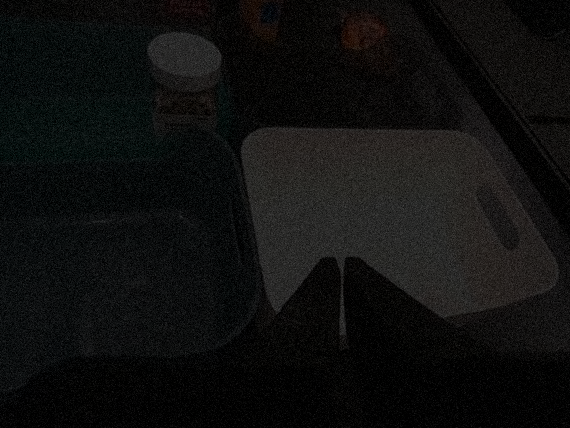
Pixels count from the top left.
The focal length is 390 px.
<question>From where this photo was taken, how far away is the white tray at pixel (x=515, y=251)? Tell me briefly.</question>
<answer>About 10.5 in from the camera.</answer>
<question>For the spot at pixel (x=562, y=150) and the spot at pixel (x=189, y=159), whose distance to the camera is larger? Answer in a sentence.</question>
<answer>The spot at pixel (x=562, y=150) is more distant.</answer>
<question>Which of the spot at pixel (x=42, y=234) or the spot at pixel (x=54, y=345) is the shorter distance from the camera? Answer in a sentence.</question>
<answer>The nearer one is the spot at pixel (x=54, y=345).</answer>
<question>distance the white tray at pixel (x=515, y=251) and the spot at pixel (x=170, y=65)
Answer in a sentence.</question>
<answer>They're about 10.3 in apart.</answer>
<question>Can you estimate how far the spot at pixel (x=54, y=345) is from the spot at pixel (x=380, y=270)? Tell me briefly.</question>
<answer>Best guess: 8.9 in.</answer>
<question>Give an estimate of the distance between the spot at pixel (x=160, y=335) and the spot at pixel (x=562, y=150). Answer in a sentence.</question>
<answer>That's roughly 90.7 in.</answer>
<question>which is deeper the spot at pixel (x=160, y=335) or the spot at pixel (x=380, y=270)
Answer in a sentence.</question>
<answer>The farther one is the spot at pixel (x=380, y=270).</answer>
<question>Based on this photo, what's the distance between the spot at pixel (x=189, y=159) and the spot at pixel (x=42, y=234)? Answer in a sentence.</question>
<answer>It comes to 4.4 in.</answer>
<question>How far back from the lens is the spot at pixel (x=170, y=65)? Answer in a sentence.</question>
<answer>The spot at pixel (x=170, y=65) sits about 9.2 in away.</answer>
